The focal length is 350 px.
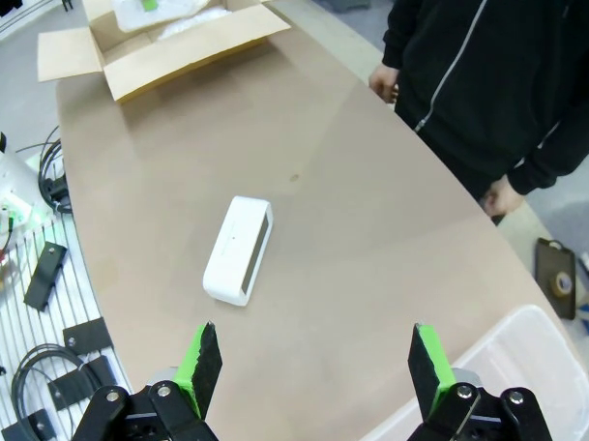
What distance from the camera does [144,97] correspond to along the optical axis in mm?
651

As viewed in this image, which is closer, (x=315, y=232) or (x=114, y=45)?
(x=315, y=232)

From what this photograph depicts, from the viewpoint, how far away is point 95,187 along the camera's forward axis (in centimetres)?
55.0

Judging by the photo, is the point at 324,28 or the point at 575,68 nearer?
the point at 575,68

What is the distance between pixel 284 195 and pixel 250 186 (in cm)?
5.8

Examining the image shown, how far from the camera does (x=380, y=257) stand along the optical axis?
49.3 cm

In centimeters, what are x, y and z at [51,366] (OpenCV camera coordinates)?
(-47.6, 28.0, 52.8)

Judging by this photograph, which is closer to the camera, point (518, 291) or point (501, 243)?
point (518, 291)

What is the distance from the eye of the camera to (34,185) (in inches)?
26.35

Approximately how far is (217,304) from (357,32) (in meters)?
2.324

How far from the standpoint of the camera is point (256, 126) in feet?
1.990

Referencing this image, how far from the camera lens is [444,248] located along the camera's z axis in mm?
500

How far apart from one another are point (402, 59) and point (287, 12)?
2034mm

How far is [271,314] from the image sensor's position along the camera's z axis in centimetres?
45.6

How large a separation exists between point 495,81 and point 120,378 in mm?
815

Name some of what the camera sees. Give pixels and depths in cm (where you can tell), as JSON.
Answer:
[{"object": "unwrapped clock", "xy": [238, 248], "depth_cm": 42.2}, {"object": "clear bin", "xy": [526, 370]}]

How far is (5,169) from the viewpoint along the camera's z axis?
1.871 ft

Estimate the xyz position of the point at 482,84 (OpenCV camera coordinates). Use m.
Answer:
(0.311, -0.228, 0.497)
